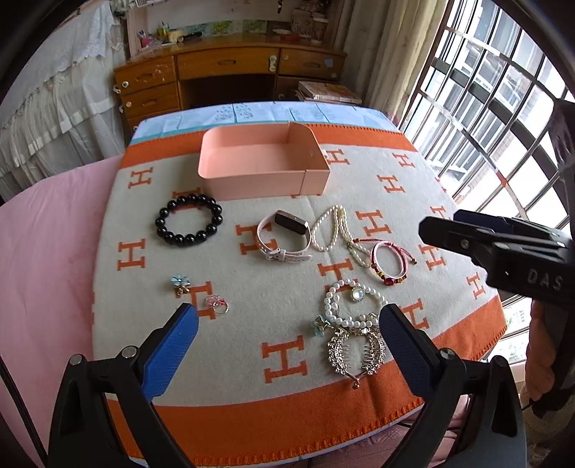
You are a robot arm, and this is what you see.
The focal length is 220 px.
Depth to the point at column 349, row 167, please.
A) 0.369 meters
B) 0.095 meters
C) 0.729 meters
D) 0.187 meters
A
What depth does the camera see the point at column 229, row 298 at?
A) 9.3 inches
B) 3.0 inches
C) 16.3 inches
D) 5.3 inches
A
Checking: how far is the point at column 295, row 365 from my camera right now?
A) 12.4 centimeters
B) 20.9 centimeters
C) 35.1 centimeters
B
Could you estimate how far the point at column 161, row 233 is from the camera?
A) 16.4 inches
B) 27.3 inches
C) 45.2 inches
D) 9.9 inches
D
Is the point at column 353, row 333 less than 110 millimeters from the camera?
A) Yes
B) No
B
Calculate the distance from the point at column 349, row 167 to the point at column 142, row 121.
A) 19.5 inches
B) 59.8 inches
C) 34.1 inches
A
